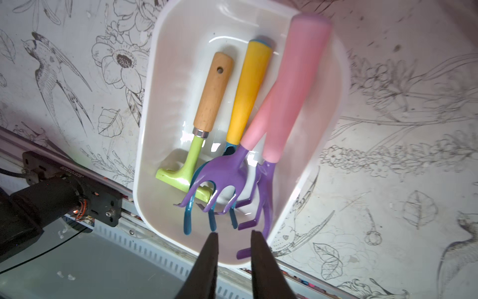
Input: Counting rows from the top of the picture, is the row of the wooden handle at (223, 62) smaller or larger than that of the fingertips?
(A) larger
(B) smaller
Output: B
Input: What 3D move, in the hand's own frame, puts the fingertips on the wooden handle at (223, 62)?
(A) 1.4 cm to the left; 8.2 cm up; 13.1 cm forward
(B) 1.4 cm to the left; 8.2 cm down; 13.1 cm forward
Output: A
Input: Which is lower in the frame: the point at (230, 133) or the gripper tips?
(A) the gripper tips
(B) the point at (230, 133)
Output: A
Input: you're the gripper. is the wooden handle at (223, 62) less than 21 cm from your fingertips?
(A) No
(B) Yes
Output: B
